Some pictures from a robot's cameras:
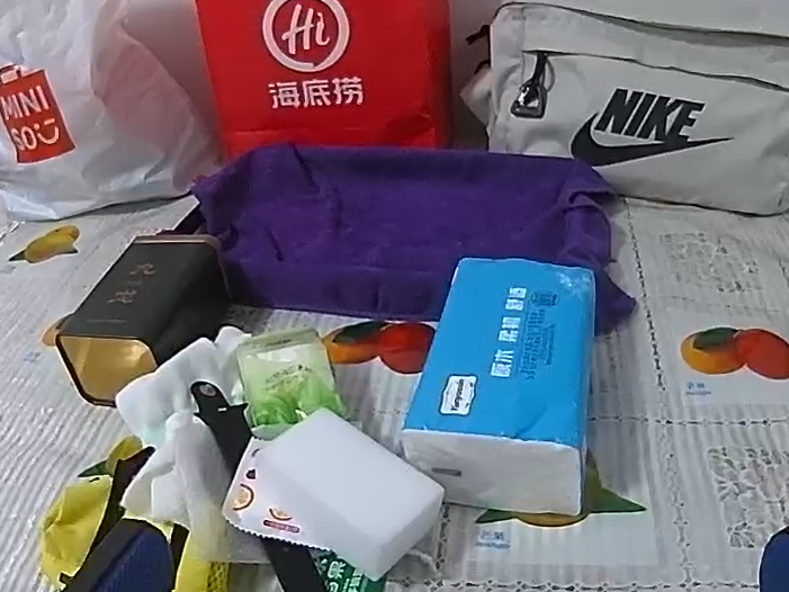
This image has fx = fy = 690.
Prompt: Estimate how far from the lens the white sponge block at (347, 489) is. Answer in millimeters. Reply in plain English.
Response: Somewhere near 311mm.

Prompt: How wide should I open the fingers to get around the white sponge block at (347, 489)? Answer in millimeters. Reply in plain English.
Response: That'd be about 60mm.

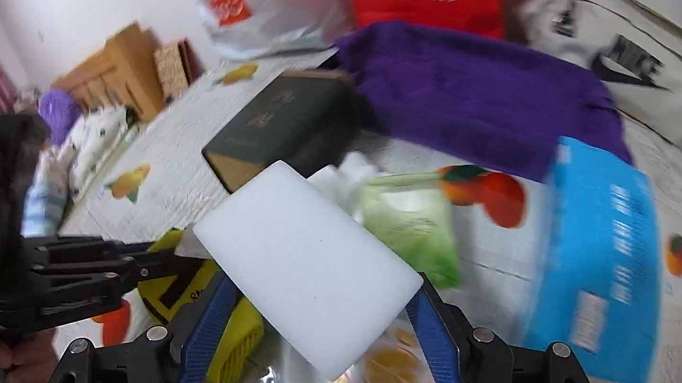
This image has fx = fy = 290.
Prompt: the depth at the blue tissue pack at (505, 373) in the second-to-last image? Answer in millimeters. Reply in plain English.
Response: Somewhere near 355mm.

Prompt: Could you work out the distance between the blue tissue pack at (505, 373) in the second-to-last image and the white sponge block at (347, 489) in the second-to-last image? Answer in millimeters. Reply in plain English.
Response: roughly 100mm

